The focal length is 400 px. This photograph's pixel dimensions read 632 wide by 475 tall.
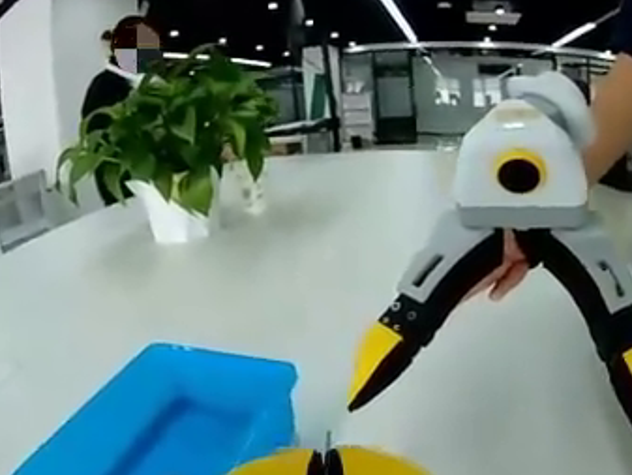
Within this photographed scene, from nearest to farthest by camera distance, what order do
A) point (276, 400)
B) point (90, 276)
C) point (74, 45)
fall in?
point (276, 400) → point (90, 276) → point (74, 45)

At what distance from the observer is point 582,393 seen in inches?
9.33

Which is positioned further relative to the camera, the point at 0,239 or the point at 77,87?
the point at 77,87

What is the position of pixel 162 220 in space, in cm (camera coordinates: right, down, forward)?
(-27.5, -3.4, 67.3)

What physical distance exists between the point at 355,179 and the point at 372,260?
2.019 feet

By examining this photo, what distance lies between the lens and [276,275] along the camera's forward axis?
1.689 ft

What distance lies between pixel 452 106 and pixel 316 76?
4.08 m

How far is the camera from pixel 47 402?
0.905ft

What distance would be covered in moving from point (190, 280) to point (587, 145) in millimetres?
482

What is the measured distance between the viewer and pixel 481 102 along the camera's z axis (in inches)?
203.47

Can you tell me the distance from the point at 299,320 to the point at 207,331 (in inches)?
3.78

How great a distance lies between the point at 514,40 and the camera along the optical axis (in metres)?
5.01

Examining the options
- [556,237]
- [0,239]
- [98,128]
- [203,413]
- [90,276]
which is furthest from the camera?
[0,239]

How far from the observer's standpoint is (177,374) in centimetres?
27.1

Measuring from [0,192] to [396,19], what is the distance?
5.07 meters

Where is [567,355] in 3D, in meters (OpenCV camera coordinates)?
(0.220, 0.099, 0.285)

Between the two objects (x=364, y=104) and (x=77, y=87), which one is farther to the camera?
(x=364, y=104)

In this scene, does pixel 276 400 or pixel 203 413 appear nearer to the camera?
pixel 276 400

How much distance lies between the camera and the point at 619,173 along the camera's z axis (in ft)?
12.91

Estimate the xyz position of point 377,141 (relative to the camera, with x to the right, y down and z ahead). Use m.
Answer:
(0.900, -1.412, 5.658)

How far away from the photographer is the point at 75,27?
8.165ft

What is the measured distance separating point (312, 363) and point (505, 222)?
0.20m

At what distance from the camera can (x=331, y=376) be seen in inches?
12.00
